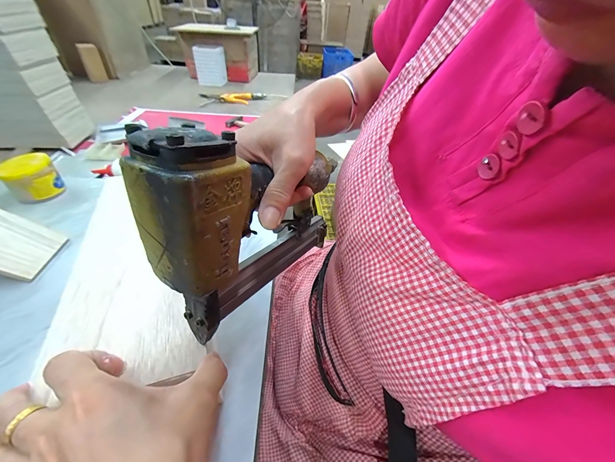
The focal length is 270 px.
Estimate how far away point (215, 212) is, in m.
0.213
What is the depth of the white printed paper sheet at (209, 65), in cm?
122.3
